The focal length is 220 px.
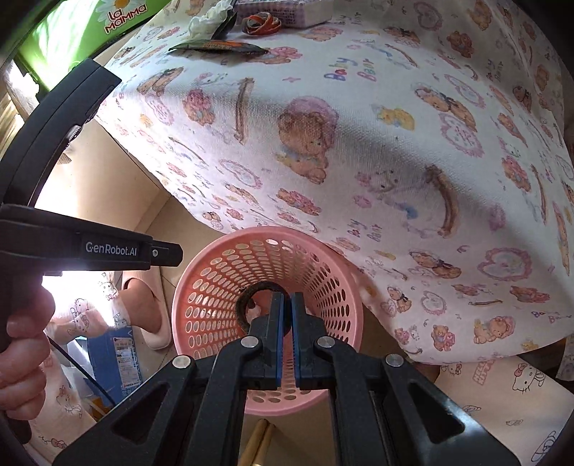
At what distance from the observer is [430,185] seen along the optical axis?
64 millimetres

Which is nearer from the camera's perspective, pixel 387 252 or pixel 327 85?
pixel 327 85

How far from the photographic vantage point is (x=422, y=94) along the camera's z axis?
3.02 inches

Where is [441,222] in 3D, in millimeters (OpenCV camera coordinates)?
(63, -8, 74)

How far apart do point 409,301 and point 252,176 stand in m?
0.21

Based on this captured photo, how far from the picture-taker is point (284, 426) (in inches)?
14.57

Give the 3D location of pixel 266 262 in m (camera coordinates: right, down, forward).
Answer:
(-0.035, 0.036, 0.374)

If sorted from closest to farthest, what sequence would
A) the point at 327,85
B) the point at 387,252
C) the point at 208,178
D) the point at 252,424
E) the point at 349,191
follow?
1. the point at 327,85
2. the point at 349,191
3. the point at 387,252
4. the point at 208,178
5. the point at 252,424

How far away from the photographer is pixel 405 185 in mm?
71

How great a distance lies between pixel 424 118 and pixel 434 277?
0.11 metres

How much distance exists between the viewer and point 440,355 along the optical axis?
172mm

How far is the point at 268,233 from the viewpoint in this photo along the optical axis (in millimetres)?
285

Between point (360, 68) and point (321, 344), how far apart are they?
0.13 m

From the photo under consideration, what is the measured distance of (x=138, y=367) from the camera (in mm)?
413

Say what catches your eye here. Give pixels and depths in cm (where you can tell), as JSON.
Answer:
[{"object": "table", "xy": [358, 107], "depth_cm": 7.1}, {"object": "dark ring", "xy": [248, 305]}, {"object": "pink basket", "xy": [215, 305], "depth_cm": 35.3}]

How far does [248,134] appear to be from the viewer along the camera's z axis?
9.2cm

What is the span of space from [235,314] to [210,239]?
196 millimetres
